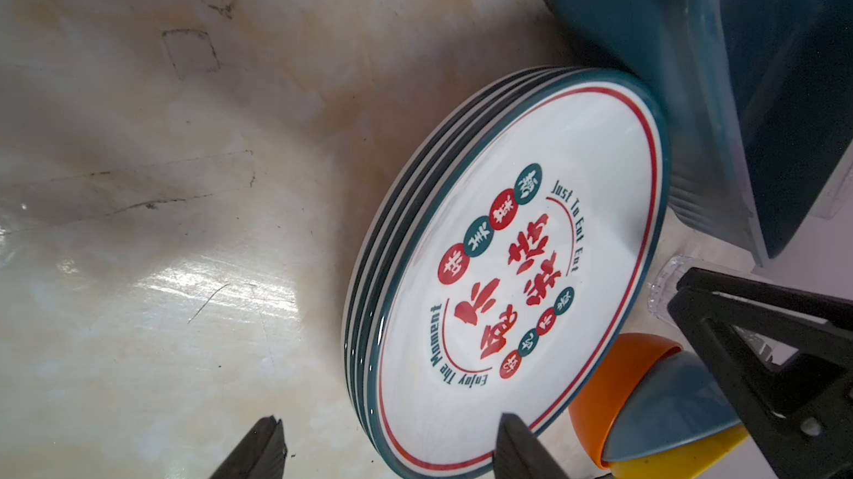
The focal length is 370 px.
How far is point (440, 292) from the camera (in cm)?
15.9
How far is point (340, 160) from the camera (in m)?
0.142
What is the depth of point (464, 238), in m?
0.154
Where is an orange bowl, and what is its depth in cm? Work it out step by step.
Location: (637, 351)
Endpoints: (583, 446), (652, 334)
Span in pixels = sqrt((652 - 583)^2 + (446 - 334)^2) = 132 px
Physical span: about 9.8 cm
Distance = focal length * physical span / span in pixels = 370 * 9.8 / 132 = 27.5 cm
